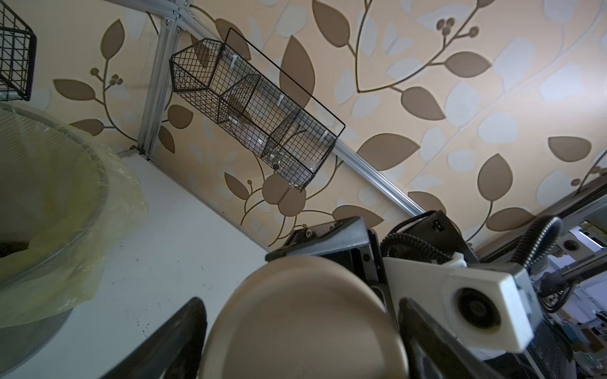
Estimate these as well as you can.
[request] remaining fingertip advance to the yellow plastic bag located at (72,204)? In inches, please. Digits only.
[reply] 8.2
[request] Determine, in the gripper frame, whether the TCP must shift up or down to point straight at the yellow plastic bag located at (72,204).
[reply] down
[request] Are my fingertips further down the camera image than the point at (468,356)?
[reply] no
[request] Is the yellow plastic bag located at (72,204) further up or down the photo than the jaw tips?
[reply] up
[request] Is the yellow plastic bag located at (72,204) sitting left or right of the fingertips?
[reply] left
